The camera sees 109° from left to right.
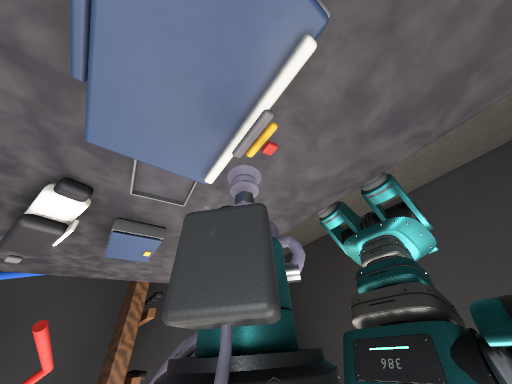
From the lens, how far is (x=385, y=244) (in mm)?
529

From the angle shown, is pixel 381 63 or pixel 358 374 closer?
pixel 381 63

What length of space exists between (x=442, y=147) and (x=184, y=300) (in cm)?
184.5

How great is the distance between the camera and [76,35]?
108 mm

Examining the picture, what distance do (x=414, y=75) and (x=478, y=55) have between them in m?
0.06

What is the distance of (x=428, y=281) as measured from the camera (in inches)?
16.65

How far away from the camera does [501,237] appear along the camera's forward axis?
1.19 metres

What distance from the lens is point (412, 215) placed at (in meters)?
0.56

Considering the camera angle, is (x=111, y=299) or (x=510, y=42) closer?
(x=510, y=42)

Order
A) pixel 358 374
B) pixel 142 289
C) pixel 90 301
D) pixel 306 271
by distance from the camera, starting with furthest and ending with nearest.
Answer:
pixel 306 271 > pixel 90 301 > pixel 142 289 > pixel 358 374

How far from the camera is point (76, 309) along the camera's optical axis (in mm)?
1261

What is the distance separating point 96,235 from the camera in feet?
1.30

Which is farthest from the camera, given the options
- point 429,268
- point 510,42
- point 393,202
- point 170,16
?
point 393,202

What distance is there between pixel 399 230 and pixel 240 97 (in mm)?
624

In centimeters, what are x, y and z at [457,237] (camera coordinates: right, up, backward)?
(147.1, -33.2, -134.8)

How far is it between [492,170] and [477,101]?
178.2 cm

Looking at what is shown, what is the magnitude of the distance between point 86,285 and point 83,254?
131.9 centimetres

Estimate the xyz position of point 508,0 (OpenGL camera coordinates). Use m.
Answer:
(0.215, 0.163, -0.157)

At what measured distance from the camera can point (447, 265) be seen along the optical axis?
1.34 meters

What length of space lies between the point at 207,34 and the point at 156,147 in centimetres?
10.0

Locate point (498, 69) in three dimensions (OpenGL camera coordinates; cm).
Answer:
(26.3, 13.3, -20.0)

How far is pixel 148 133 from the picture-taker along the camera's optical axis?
6.18 inches
